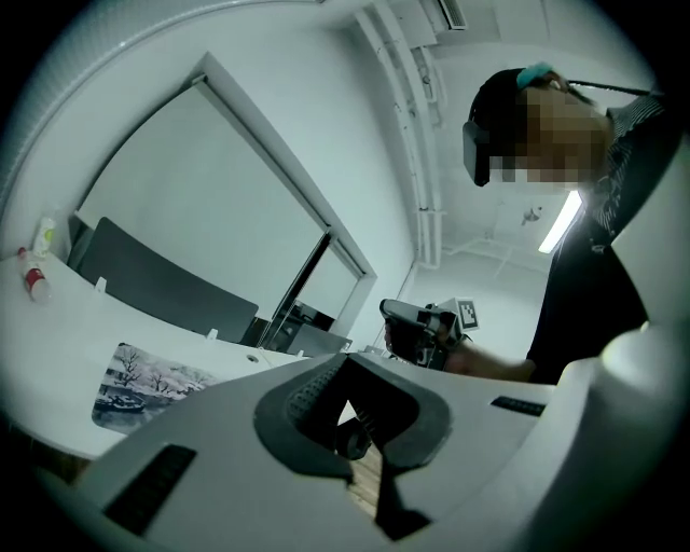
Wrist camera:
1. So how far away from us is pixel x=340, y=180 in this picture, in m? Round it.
1.04 m.
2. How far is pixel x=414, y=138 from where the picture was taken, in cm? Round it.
115 cm.
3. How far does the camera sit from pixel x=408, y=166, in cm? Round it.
168 cm.
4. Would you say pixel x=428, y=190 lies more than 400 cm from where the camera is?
No.
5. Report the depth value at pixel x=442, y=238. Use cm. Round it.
299 cm.
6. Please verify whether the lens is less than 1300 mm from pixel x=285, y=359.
Yes.
